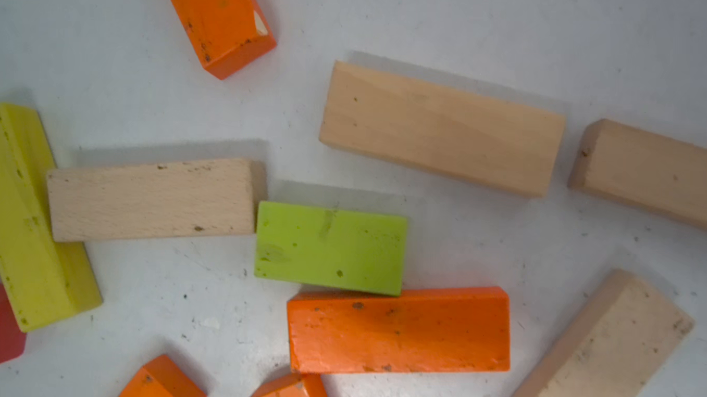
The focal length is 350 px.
Operator: What's the real length of the lime green block located at 318,247, longest dimension?
Robot: approx. 6.0 cm
Operator: What distance separates the lime green block located at 318,247 from the pale wooden block located at 487,140?
Robot: approx. 7.7 cm
Operator: What's the biggest dimension of the pale wooden block located at 487,140?
Robot: approx. 9.0 cm
